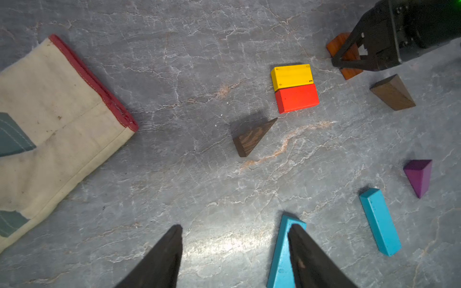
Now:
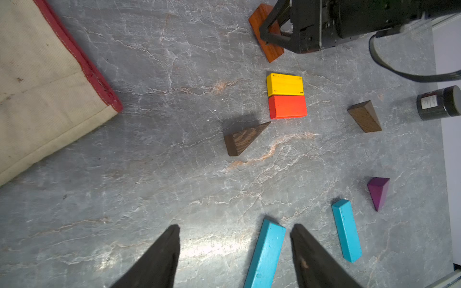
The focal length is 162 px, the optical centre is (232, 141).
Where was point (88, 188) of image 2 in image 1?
[120, 199]
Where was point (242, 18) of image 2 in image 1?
[239, 17]
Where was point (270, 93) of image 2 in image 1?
[276, 87]
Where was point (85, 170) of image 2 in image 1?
[116, 184]
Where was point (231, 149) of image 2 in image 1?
[240, 150]
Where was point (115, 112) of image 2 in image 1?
[132, 132]
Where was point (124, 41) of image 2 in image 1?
[133, 67]
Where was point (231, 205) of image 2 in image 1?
[246, 203]
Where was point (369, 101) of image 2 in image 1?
[396, 75]
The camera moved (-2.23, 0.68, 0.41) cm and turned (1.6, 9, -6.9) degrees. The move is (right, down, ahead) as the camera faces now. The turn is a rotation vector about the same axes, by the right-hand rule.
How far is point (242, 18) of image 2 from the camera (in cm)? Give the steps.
Same point in image 1: (239, 17)
Lens distortion: small, but non-square pixels can throw off triangulation
Estimated depth: about 24.0 cm
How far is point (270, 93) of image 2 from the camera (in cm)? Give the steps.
Same point in image 1: (276, 87)
Lens distortion: small
Corrected for the turn = (276, 87) rotated by (-1.6, -9, 6.9) degrees = (255, 98)
Shift in x = 255 - 270 = -15 px
Pixels from centre = 255 - 232 = 23 px
Depth = (focal length * move right - pixels from centre * move ahead) / shift = (162 * (-2.23) - 23 * 0.41) / (-15) = (-361.26 - 9.43) / (-15) = -370.69 / (-15) = 24.7 cm
